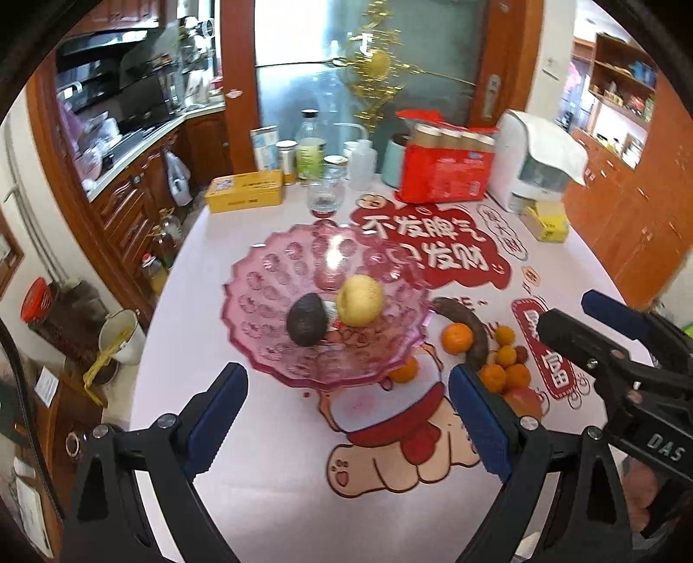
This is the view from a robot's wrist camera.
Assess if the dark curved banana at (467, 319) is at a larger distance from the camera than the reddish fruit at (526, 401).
Yes
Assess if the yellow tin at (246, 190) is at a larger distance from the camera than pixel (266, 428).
Yes
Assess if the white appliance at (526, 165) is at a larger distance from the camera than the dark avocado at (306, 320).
Yes
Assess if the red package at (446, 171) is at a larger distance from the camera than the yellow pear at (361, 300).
Yes
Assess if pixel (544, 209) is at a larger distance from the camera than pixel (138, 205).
No
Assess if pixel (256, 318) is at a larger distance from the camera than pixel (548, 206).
No
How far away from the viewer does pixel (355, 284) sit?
34.1 centimetres
